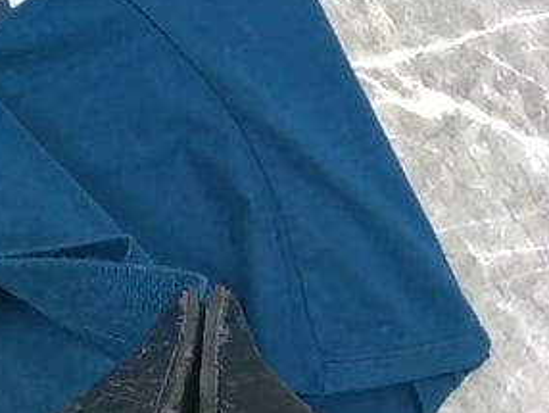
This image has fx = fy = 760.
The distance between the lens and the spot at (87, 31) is 31.2 centimeters.
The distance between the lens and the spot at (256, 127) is 32.8 centimeters.
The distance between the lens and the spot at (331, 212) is 33.4 centimeters.
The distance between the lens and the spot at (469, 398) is 36.7 centimeters.
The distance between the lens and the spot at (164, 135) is 31.9 centimeters.
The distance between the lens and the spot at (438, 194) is 36.9 centimeters.
